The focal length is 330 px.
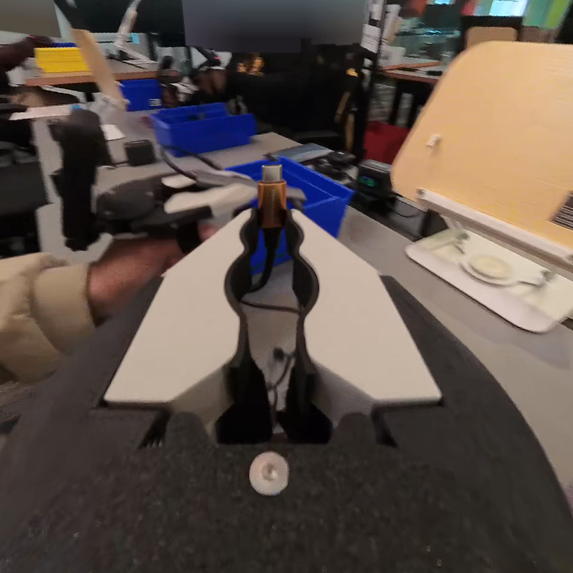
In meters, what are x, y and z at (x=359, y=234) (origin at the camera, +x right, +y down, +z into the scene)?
(0.138, -0.108, 0.633)

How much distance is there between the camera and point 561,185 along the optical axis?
14.95 inches

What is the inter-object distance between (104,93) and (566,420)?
1.527 m

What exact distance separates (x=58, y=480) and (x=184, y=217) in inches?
10.04

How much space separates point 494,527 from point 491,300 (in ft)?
1.716

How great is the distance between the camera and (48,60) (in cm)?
149.3

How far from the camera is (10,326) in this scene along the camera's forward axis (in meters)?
0.287

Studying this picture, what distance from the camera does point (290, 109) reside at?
50.65 inches

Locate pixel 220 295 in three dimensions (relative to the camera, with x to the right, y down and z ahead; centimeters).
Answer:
(-1.8, 0.1, 8.9)

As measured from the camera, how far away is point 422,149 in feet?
1.592

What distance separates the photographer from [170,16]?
9.584 feet

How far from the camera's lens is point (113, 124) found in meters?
1.242

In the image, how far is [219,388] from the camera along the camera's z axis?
72 mm

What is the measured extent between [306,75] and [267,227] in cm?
136.6

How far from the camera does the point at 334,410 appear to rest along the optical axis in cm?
7.4

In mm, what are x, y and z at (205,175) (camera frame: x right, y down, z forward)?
(-82, -114, 313)
